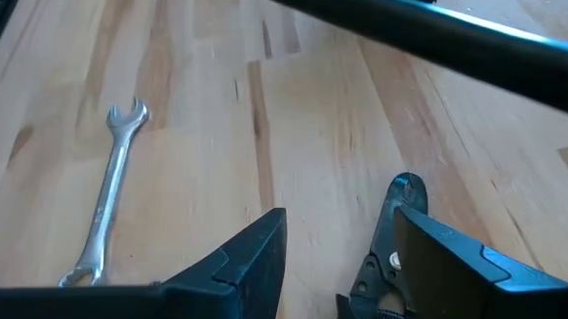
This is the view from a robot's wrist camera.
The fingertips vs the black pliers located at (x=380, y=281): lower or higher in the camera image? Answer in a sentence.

The fingertips are higher in the camera image.

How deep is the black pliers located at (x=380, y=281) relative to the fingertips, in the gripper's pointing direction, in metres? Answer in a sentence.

Along the tool axis, the black pliers located at (x=380, y=281) sits beyond the tool tip by 0.027 m.

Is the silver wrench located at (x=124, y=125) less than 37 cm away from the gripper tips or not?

Yes.

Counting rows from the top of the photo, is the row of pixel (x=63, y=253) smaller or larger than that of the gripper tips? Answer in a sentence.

The row number is larger for pixel (x=63, y=253).

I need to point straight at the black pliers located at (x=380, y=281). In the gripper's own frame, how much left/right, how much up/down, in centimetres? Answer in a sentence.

The alignment correction needed for the black pliers located at (x=380, y=281) in the end effector's frame is 2.2 cm to the right and 5.0 cm down.

